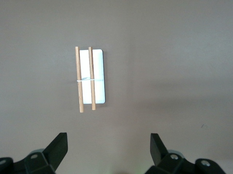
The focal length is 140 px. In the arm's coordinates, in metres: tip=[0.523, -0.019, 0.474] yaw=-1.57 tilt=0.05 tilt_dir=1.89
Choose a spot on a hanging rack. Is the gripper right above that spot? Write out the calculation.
Hanging rack: pixel (91, 77)
Going straight down, the gripper lands at: (120, 91)
Offset right in the image ≈ -0.105 m
Offset up in the image ≈ 0.066 m
Image right, in the arm's axes = (cos(yaw), sin(yaw)) = (cos(-1.57), sin(-1.57)) = (0.001, -1.000)
Image up, in the arm's axes = (-sin(yaw), cos(yaw)) = (1.000, 0.001)
Move = offset right · image right + offset up · image up = -0.105 · (0.001, -1.000) + 0.066 · (1.000, 0.001) = (0.066, 0.105) m
Goal = tip + move = (0.523, -0.019) + (0.066, 0.105) = (0.589, 0.086) m
Distance to move = √(0.066² + 0.105²) = 0.124 m
Lined up (within 0.02 m)? 0.124 ≥ 0.02, so no
